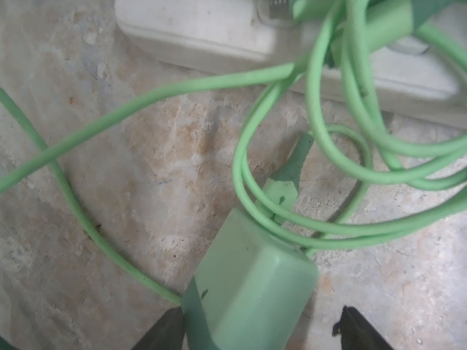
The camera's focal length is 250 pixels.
Would the gripper have to move left or right to meet the white power strip? Answer: Left.
What vertical jog, in the gripper frame, puts the fingertips in line with the white power strip? Use inches. Roughly is fine. Answer: Up 4 inches.
